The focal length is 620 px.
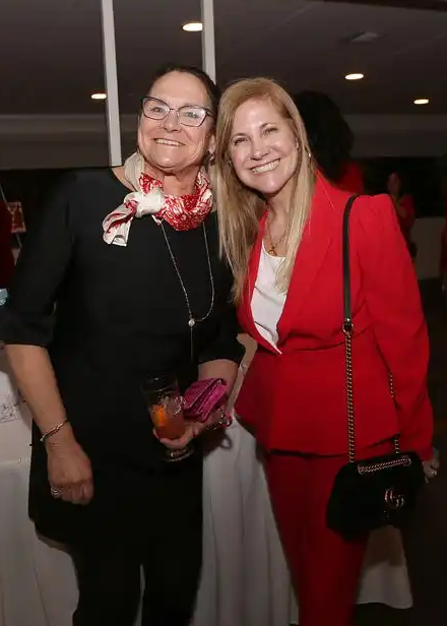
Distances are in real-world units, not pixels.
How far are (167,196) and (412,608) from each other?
5.24ft

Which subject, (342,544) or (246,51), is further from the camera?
(246,51)

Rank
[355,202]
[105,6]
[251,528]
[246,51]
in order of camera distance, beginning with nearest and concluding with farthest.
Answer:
[355,202] → [251,528] → [105,6] → [246,51]

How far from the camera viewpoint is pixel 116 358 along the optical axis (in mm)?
1282

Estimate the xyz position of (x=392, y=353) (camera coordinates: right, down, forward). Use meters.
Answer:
(0.36, 0.09, 1.32)

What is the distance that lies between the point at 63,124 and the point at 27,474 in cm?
157

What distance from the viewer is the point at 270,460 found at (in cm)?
152

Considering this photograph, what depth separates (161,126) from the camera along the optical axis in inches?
49.8

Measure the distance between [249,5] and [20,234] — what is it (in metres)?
1.27

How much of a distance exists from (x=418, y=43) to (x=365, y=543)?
2518 millimetres

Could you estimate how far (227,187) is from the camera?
1.44 metres

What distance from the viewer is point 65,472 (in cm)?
127

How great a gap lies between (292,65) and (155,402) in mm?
2096

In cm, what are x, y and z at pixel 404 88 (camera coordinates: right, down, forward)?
(93, -115, 317)

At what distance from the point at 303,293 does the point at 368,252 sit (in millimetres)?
158

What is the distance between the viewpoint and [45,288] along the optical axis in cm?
121

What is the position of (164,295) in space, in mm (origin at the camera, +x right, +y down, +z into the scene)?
(-125, -37, 1303)

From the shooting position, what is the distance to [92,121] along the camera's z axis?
243 centimetres

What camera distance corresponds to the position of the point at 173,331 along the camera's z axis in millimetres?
1320

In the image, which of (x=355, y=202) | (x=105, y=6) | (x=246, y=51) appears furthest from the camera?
(x=246, y=51)

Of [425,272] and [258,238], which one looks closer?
[258,238]

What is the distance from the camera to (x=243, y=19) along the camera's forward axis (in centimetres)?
251

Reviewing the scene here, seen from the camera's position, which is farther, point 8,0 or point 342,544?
point 8,0
